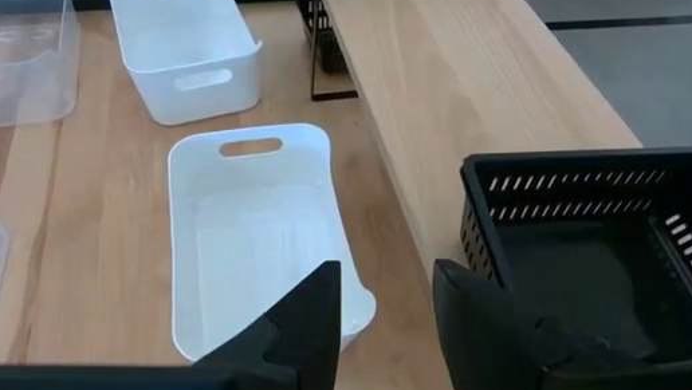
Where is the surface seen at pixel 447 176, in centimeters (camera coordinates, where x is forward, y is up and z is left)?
(29.1, 1.2, -6.7)

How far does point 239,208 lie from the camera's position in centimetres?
43.1

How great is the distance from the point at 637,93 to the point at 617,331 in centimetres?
221.5

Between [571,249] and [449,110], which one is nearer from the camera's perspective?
[571,249]

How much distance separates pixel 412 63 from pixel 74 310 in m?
0.348

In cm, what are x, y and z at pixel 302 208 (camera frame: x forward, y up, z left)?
(43.8, -1.4, 4.4)

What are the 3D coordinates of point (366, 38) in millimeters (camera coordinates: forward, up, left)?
(371, 133, -17)

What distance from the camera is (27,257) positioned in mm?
379

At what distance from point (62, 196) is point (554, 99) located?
0.455 metres

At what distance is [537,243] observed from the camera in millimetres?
266

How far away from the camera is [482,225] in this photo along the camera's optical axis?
0.211 m

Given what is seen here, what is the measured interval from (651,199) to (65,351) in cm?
43.5

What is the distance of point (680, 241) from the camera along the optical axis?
26.4cm

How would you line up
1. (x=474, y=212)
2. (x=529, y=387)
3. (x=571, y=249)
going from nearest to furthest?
(x=529, y=387) < (x=474, y=212) < (x=571, y=249)

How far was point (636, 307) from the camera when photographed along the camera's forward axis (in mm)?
247

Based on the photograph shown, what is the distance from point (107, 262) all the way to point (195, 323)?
0.108 metres

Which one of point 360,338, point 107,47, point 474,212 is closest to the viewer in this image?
point 474,212

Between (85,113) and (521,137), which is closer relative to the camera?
(521,137)

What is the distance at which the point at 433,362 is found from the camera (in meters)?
0.364

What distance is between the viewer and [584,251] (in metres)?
0.266

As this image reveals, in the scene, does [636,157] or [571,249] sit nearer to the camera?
[636,157]

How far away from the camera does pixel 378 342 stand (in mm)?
370

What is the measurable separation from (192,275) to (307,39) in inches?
14.57
